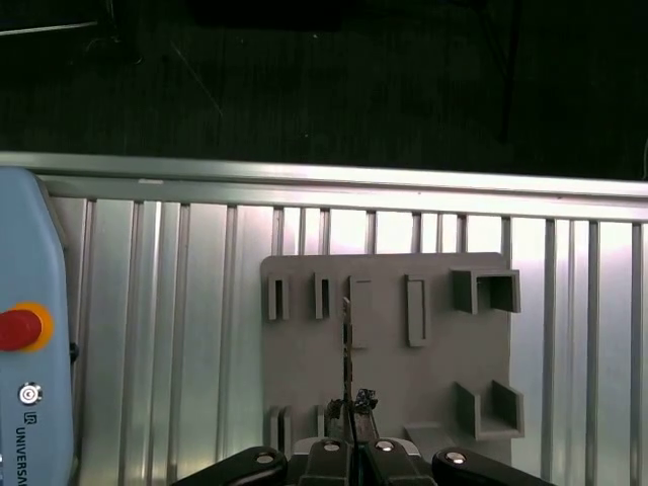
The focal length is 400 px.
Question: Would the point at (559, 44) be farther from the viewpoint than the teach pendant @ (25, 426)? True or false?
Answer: true

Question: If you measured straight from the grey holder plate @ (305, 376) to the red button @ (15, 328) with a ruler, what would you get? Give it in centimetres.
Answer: 21.3 centimetres

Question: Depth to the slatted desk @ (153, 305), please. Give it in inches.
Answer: 13.1 inches

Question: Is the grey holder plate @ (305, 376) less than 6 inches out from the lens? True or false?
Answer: false

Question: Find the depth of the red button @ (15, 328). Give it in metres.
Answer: 0.277 metres

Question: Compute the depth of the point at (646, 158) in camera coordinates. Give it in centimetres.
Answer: 119.0 centimetres

